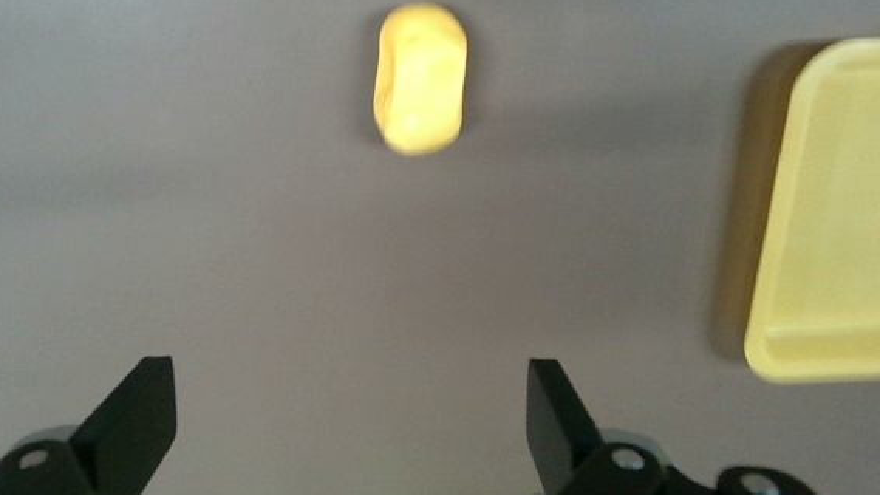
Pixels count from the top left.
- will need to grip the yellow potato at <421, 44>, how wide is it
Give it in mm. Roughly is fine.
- about 50 millimetres
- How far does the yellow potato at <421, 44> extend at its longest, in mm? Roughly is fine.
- about 89 millimetres
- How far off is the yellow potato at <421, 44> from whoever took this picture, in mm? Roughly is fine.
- about 339 millimetres
